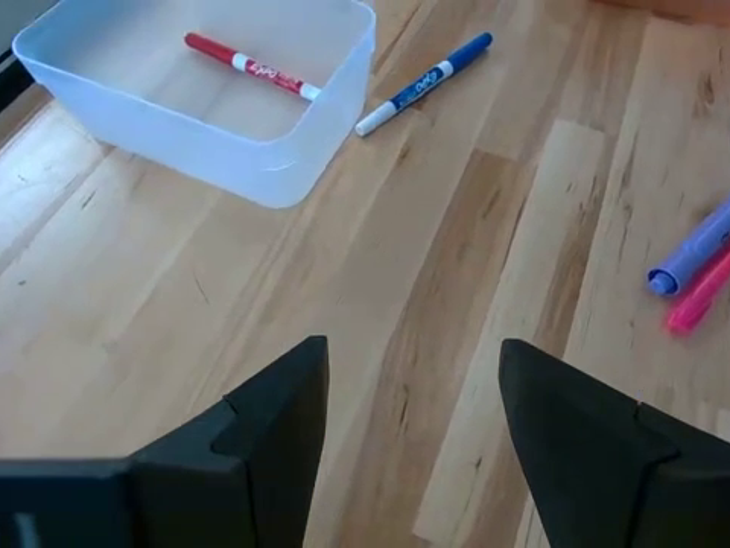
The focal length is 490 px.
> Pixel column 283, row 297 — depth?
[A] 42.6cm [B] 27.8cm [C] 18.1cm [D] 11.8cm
B
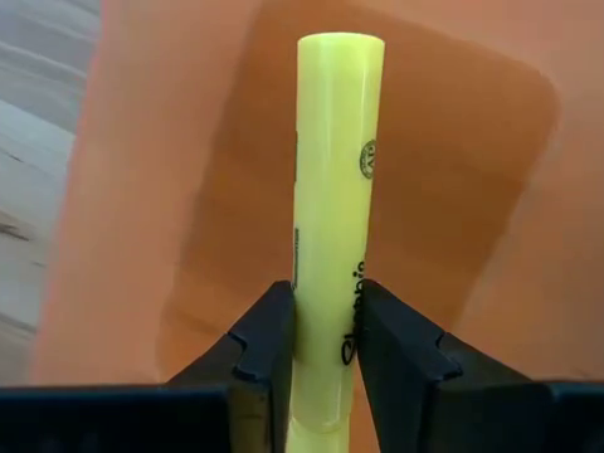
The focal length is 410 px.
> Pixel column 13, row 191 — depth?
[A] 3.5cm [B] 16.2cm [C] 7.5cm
B
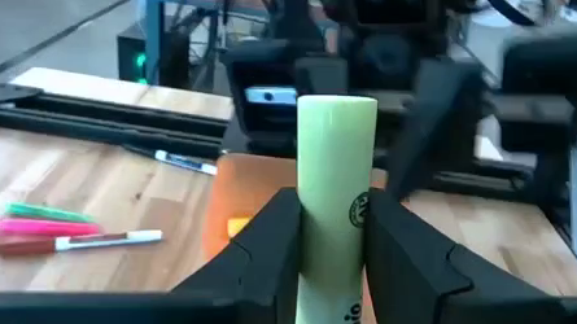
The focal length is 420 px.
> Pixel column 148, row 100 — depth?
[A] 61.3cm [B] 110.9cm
A
